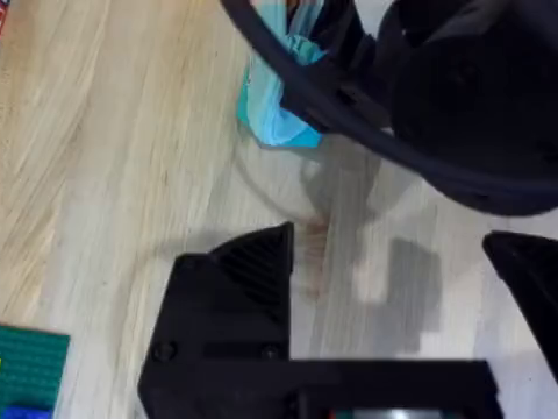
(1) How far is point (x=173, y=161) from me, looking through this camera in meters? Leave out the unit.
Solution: 0.373
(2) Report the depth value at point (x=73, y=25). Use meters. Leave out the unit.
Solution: 0.397
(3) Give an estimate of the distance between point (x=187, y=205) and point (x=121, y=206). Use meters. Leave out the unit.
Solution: 0.056
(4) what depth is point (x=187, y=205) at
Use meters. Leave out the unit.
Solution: 0.366
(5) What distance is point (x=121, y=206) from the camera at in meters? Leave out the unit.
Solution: 0.367
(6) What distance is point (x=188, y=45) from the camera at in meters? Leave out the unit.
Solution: 0.392
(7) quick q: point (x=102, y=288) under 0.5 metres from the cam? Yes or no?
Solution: Yes
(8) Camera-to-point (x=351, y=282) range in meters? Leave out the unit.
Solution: 0.352
